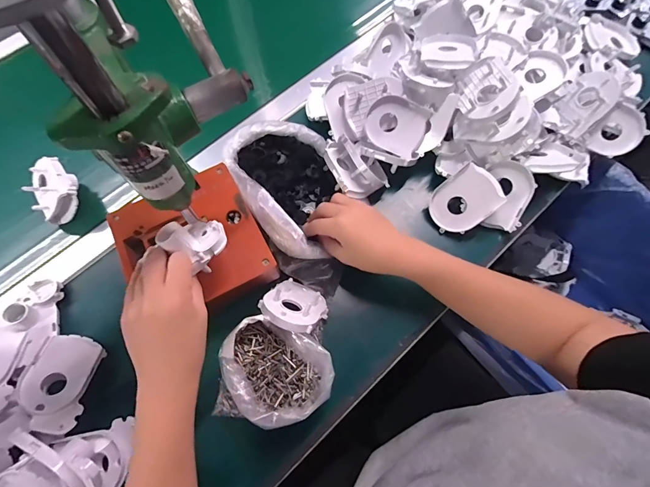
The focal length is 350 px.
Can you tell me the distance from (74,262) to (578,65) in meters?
0.778

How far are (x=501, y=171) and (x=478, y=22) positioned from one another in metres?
0.259

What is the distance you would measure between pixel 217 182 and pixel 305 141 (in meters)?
0.138

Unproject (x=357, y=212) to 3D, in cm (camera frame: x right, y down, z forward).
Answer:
(3.5, -3.4, 39.9)

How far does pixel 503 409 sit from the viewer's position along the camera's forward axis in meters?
0.319

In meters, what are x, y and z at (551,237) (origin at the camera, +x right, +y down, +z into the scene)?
(0.528, -0.014, 0.860)

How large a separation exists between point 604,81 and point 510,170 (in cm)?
17.2

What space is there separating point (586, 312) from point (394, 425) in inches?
13.69

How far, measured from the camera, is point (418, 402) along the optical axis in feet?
1.954

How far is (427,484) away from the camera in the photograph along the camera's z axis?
32.6 cm

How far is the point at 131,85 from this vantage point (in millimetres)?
210

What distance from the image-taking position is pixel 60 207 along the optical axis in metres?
0.439

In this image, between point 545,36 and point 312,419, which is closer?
point 312,419

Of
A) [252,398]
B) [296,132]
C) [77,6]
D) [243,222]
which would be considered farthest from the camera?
[296,132]

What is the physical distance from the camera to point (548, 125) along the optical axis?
1.572ft

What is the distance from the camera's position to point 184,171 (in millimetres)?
275

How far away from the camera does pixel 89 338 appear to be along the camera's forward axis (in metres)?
0.404

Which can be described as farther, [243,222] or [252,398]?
[243,222]

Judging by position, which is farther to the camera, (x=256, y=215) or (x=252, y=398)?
(x=256, y=215)

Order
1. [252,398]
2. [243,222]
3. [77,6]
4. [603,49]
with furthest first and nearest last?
1. [603,49]
2. [243,222]
3. [252,398]
4. [77,6]

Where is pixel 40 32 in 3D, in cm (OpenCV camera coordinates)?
(-12.9, -9.5, 15.1)

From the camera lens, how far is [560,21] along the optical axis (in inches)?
20.28

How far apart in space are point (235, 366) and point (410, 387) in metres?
0.360
